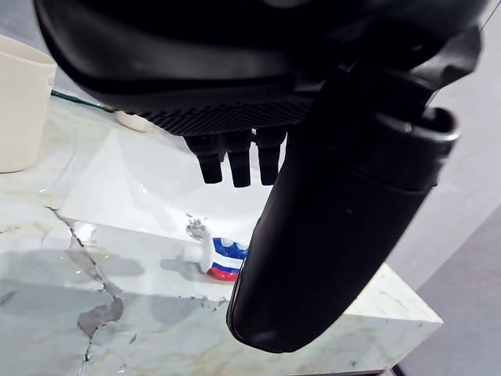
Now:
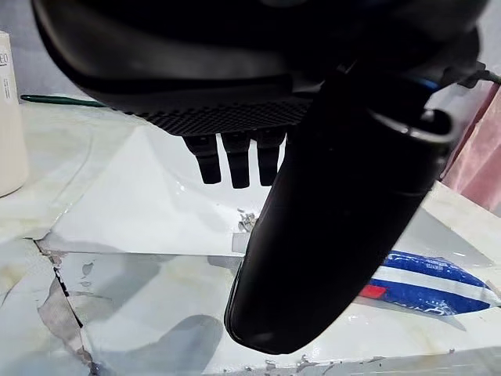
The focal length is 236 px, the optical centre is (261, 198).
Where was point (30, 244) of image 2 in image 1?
[49, 211]
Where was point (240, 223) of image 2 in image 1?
[188, 227]
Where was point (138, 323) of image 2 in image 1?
[130, 268]
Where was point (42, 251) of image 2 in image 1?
[59, 217]
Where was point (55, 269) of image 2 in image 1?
[71, 229]
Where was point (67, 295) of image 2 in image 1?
[83, 246]
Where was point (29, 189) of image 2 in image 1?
[36, 170]
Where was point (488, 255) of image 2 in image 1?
hidden
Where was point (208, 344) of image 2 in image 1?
[173, 285]
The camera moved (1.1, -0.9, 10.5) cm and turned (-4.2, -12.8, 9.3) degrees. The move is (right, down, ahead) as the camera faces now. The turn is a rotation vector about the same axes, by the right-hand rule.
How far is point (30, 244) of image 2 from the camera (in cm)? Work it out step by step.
In image 1: (49, 211)
Lens distortion: small
Corrected for the turn = (49, 211) rotated by (4.2, 12.8, -9.3) degrees = (133, 218)
Parallax in x = 133 − 30 = 103 px
Pixels from centre = 133 − 261 = -128 px
Depth = (focal length × move right − pixels from centre × move ahead) ÷ parallax = (236 × 1.1 − (-128) × 10.5) ÷ 103 = (259.6 − (-1344)) ÷ 103 = 1603.6 ÷ 103 = 15.6 cm
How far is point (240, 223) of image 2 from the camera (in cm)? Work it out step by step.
In image 1: (188, 227)
Lens distortion: small
Corrected for the turn = (188, 227) rotated by (4.2, 12.8, -9.3) degrees = (247, 215)
Parallax in y = 215 − 223 = -8 px, too small to triangulate
Estimated depth ≈ 46.3 cm
